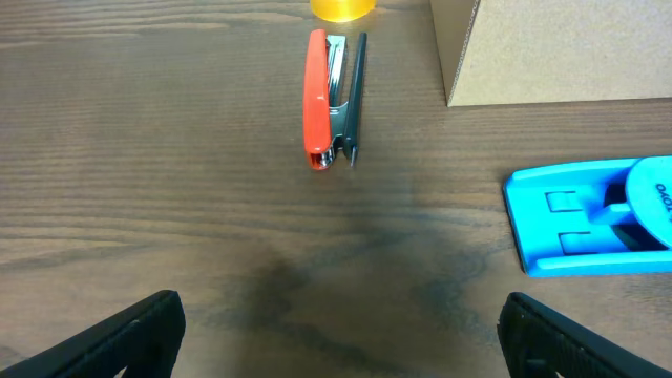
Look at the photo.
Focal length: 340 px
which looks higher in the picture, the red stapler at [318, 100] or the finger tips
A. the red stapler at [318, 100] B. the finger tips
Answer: A
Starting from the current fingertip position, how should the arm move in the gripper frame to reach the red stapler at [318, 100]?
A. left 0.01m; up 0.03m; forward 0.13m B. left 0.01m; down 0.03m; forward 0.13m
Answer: A
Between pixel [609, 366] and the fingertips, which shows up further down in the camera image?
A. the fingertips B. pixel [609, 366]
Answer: B
